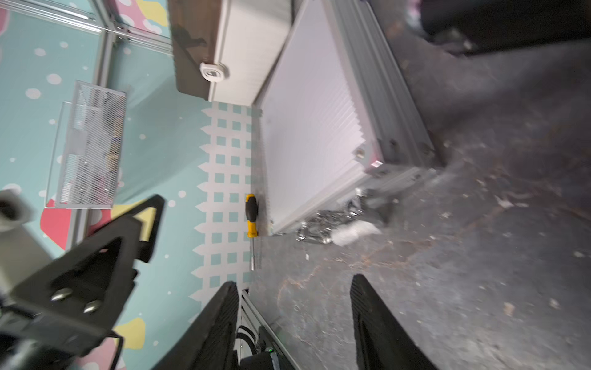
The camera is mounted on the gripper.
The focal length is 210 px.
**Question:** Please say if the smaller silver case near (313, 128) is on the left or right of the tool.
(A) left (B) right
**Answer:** B

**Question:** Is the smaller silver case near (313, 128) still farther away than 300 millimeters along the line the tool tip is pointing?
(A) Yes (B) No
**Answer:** B

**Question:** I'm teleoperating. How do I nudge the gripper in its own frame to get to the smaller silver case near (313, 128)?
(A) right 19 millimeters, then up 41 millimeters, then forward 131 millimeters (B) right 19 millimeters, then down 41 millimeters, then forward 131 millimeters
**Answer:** A

